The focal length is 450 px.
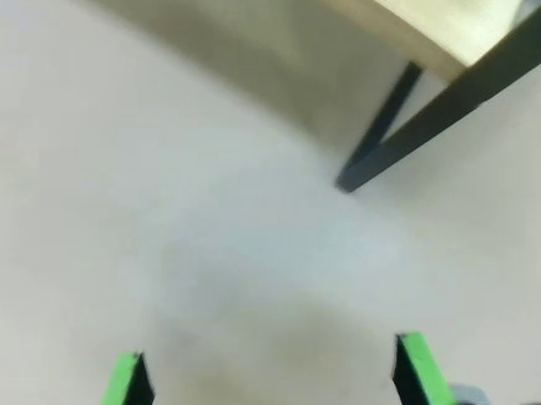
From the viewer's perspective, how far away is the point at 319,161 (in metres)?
0.279

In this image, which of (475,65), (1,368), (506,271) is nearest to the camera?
(475,65)

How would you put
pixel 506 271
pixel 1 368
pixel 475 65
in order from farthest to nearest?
pixel 506 271 > pixel 1 368 > pixel 475 65

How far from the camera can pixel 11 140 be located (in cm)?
26.3

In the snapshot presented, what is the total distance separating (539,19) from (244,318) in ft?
0.727

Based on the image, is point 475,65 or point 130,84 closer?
point 475,65

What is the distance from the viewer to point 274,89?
0.932 feet

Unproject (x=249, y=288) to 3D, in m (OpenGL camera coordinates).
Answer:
(-0.012, -0.051, -0.263)

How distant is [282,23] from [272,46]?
0.068 ft

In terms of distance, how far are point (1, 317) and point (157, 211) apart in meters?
0.125

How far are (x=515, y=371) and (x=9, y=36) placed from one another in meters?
0.434

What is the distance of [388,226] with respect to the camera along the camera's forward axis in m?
0.277

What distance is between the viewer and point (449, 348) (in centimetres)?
26.8

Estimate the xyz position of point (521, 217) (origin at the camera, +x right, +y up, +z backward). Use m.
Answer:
(0.179, -0.009, -0.287)

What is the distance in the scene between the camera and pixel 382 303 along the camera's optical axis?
10.59 inches

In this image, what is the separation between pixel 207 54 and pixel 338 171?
0.115 metres

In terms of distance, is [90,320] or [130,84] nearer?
[90,320]

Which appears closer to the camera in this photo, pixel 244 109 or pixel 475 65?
pixel 475 65

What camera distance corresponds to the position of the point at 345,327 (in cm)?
26.5

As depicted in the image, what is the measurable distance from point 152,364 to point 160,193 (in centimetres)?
10.4

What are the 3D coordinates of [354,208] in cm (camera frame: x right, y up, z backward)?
(5.2, -0.4, -27.7)

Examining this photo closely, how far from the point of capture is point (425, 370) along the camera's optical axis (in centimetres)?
11.0

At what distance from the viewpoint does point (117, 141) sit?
0.269 m
